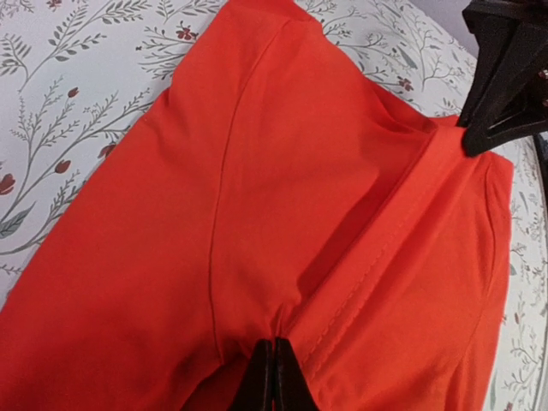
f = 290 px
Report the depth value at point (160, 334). 9.0 cm.
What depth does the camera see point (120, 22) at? 14.7 cm.
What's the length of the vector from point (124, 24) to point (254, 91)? 10.4 cm.
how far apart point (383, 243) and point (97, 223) 11.9 cm.
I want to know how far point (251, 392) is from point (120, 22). 20.7 cm.
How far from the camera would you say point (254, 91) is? 14.0 cm.
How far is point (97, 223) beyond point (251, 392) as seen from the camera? 3.4 cm.
